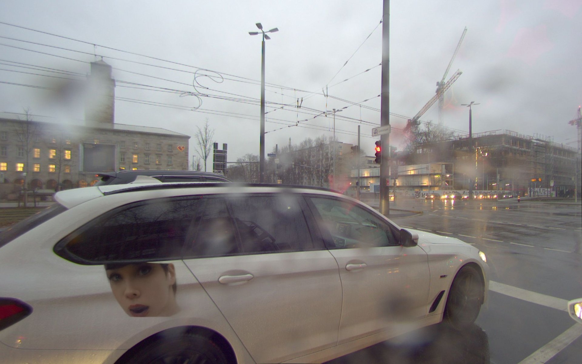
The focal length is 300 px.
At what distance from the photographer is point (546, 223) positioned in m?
11.5

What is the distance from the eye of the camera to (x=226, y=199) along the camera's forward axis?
214 cm

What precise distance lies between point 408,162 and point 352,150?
7026cm

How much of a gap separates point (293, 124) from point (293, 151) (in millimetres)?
2042

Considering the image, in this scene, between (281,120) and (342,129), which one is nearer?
(342,129)

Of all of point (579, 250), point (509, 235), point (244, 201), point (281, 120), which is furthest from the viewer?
point (281, 120)

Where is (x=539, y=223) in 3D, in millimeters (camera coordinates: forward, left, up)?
(11654, -9629, -1456)

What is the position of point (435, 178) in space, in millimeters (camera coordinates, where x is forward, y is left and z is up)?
(76245, -36442, 1481)

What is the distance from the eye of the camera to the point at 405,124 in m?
14.3

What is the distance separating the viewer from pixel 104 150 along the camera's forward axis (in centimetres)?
4703

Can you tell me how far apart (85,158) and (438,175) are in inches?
2988

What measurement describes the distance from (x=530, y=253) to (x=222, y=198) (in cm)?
763

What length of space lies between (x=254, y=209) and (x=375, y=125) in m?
13.7

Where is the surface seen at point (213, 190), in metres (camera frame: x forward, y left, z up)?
(2.07, 0.55, -0.04)

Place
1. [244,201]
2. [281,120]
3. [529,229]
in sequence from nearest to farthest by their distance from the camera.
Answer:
[244,201] < [529,229] < [281,120]

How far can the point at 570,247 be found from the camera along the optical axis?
7051mm

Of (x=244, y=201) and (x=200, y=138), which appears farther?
(x=200, y=138)

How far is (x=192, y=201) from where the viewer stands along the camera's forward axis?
2004mm

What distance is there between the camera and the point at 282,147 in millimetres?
23425

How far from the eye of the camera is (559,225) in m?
11.0

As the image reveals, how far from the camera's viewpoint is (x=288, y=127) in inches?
918

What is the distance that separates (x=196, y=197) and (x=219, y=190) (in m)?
0.16

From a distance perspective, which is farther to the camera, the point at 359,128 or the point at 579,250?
the point at 359,128
